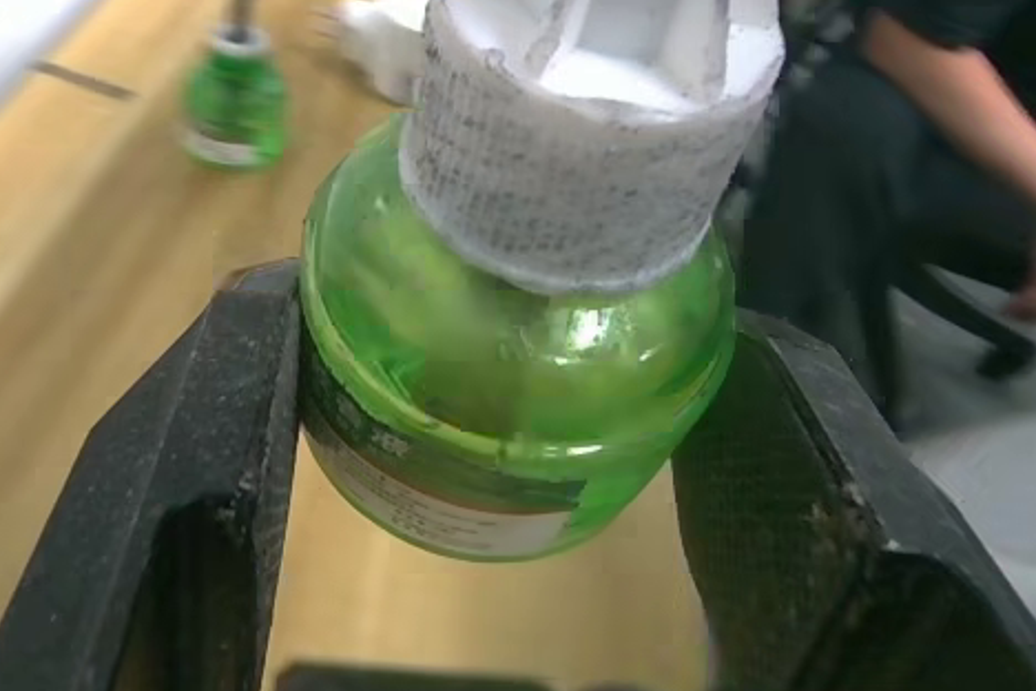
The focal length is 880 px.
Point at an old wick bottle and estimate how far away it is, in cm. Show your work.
Location: (237, 96)
Endpoints: (189, 71), (280, 71)
Span in the image = 280 - 189 = 91 px
Physical span: about 3.6 cm
Distance from the camera = focal length * physical span / span in the image = 880 * 3.6 / 91 = 34.8 cm
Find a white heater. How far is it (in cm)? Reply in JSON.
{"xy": [381, 32], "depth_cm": 41.6}
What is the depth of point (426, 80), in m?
0.063
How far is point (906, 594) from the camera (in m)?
0.060
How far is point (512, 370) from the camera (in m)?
0.067
